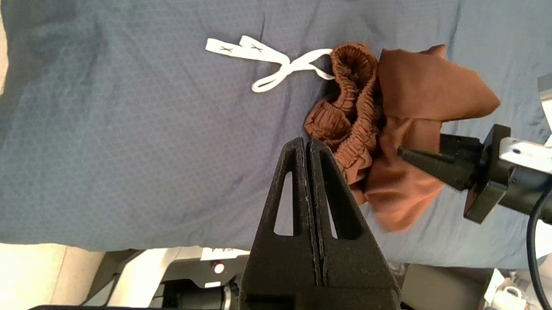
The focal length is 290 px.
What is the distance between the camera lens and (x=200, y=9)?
0.938 ft

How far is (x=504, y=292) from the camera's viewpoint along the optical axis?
3.678ft

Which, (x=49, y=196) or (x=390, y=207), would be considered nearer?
(x=49, y=196)

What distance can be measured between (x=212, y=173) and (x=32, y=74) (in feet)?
0.590

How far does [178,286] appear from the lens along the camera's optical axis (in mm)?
729

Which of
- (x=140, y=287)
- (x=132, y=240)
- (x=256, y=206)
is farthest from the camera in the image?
(x=140, y=287)

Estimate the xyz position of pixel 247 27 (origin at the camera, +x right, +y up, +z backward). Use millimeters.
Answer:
(-31, 137, -315)

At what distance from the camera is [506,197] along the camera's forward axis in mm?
271

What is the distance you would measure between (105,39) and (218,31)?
103mm

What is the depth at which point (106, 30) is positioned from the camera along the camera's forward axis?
0.249m

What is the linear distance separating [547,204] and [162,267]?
0.657 metres

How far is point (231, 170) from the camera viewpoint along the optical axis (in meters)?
0.335

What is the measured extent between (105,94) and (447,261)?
852 mm

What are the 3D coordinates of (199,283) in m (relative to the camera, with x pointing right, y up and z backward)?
(-0.197, -0.332, -0.746)

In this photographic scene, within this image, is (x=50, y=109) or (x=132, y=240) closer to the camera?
(x=50, y=109)

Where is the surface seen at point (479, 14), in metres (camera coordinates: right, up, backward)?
(0.410, 0.284, -0.582)

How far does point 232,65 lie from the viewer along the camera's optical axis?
1.023 ft

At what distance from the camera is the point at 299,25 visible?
349 mm

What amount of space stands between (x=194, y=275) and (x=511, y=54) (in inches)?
37.77

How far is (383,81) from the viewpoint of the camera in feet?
1.100

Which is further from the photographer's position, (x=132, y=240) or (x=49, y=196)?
(x=132, y=240)

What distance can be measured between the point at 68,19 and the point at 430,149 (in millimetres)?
362

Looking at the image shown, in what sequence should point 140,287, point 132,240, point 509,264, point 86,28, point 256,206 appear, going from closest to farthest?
point 86,28
point 132,240
point 256,206
point 140,287
point 509,264
